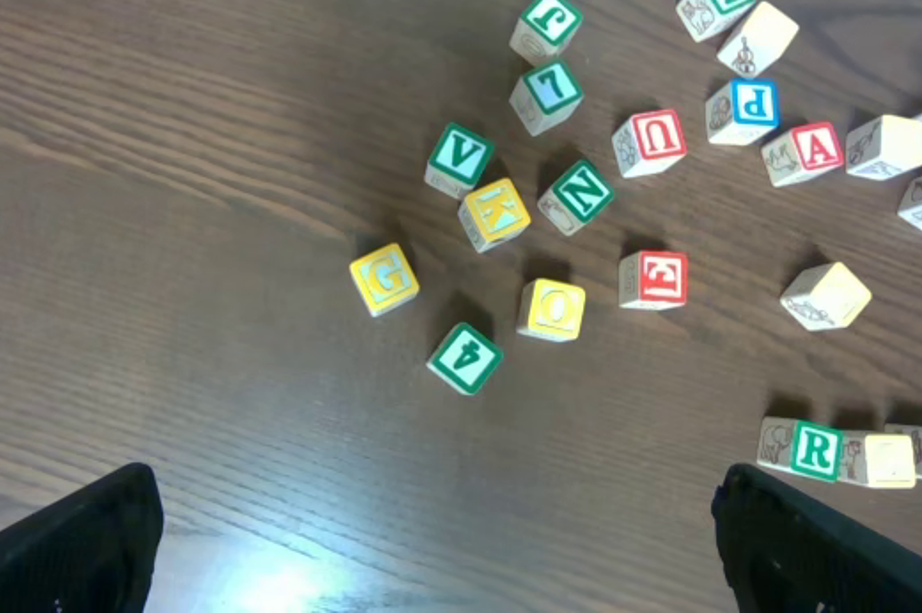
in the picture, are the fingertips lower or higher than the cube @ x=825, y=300 Lower.
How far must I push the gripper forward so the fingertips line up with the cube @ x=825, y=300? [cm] Roughly 24 centimeters.
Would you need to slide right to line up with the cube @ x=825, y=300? Yes.
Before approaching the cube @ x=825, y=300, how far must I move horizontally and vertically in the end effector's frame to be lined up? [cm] Right by 24 centimeters and down by 8 centimeters.
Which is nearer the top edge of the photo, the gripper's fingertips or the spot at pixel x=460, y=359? The spot at pixel x=460, y=359.
